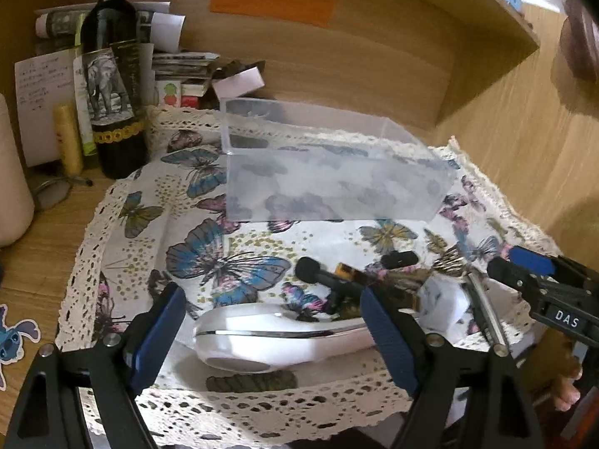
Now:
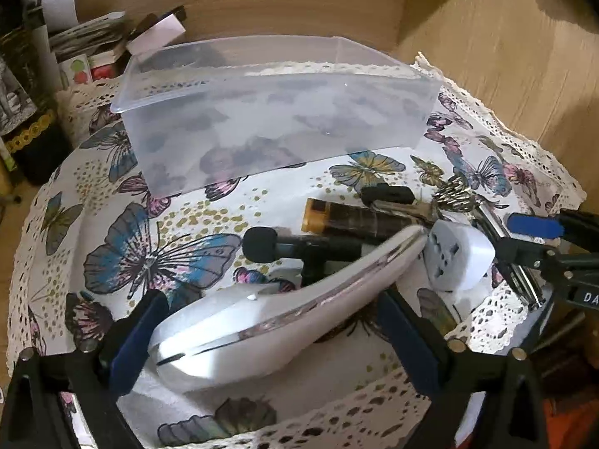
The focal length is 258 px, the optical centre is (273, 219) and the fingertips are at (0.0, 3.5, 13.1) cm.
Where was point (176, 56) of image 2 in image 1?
[252, 106]
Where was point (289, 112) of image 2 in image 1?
[335, 177]
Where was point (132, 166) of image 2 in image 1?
[209, 189]
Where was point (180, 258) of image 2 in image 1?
[245, 267]
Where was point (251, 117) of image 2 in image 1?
[305, 175]
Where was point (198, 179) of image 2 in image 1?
[263, 214]
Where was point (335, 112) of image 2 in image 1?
[371, 183]
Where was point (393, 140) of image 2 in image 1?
[412, 214]
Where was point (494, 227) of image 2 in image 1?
[478, 293]
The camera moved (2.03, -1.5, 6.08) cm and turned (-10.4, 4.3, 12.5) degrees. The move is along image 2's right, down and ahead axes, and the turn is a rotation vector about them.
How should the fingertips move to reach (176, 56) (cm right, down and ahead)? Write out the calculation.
Same point in image 1: (252, 106)
Lens distortion: too large to triangulate
Depth: about 21.9 cm
Right of the camera: about -10.4 cm
Down from the camera: about -17.3 cm
From the fingertips = (right, down, depth) - fingertips = (-10.4, -17.3, 21.9) - (0.0, 3.5, 13.1) = (-10.4, -20.8, 8.8) cm
Would the fingertips close on that exact spot? no
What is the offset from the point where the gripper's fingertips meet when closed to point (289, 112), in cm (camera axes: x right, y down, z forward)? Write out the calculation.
Same point in image 1: (335, 177)
Lens distortion: too large to triangulate
Depth: about 15.2 cm
Right of the camera: about 1.0 cm
Down from the camera: about -6.7 cm
From the fingertips = (right, down, depth) - fingertips = (1.0, -6.7, 15.2) - (0.0, 3.5, 13.1) = (1.0, -10.2, 2.1) cm
Would the fingertips close on that exact spot? no
